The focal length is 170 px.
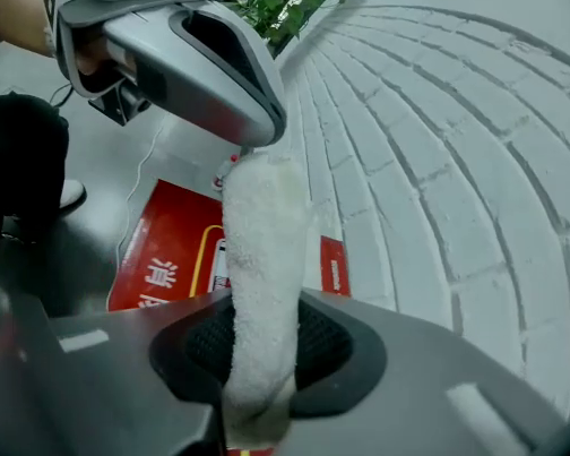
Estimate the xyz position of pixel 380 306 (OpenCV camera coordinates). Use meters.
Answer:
(0.116, 0.098, 0.191)

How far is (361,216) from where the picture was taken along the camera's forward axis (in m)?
0.251

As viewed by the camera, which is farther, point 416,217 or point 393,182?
point 393,182

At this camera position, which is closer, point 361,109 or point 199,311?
point 199,311

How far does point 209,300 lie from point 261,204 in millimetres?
59

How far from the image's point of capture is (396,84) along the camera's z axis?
0.754 ft

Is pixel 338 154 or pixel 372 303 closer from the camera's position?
pixel 372 303

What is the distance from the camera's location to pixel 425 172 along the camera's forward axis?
0.180 meters

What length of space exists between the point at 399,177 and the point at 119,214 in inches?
34.41

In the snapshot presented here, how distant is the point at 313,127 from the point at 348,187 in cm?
26.6

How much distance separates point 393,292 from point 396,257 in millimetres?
42

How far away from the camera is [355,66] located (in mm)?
343

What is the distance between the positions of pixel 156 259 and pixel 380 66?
1.733 feet

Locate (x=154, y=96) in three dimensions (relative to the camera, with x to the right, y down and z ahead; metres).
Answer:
(-0.062, -0.060, 0.053)

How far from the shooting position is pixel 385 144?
0.786 ft

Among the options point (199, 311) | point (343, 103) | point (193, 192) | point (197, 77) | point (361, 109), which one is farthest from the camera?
point (343, 103)

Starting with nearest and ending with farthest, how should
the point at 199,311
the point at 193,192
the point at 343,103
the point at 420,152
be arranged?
the point at 199,311
the point at 193,192
the point at 420,152
the point at 343,103

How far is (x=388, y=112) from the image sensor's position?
0.241 metres

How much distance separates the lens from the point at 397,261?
7.51 inches

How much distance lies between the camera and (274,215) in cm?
9.0

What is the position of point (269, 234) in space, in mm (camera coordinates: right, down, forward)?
(-8, 4, 87)

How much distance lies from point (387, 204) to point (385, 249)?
0.063 meters

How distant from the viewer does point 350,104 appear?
0.332m
